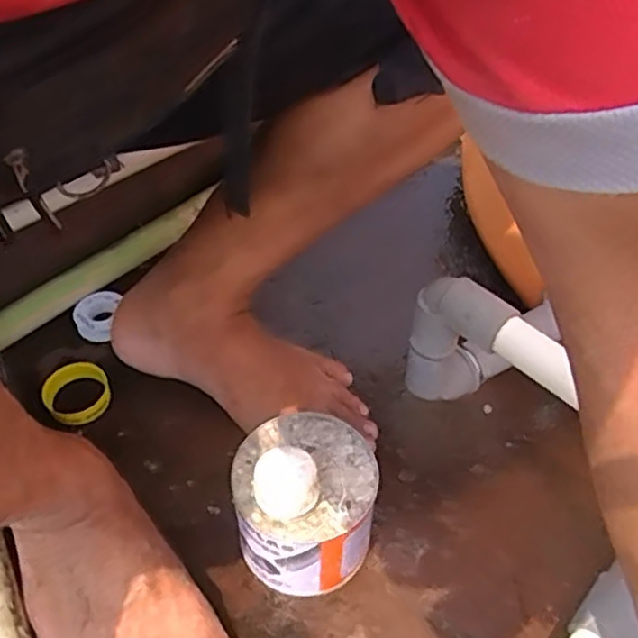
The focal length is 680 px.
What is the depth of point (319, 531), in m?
0.441
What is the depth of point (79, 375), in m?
0.594
